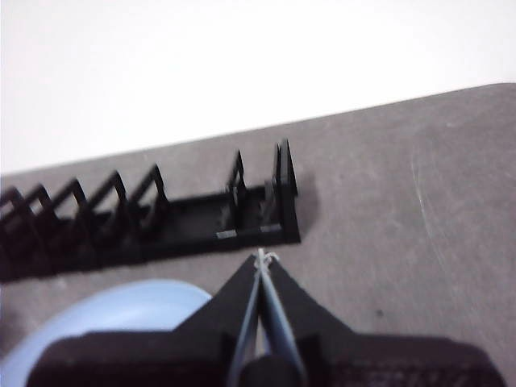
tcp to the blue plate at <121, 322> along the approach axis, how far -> Around 15.1 centimeters
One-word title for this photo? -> Tabletop
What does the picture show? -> A robot gripper's view of a black rack and a pale blue rounded object on a grey-brown surface.
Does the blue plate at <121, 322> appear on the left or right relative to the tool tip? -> Left
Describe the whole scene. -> A black slotted rack stands on a grey-brown surface, with a pale blue rounded object in front of it at the lower left. Dark gripper parts reach in from the bottom edge. The background beyond the surface is plain and bright white.
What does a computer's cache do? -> It keeps frequently used data close at hand so it can be accessed faster.
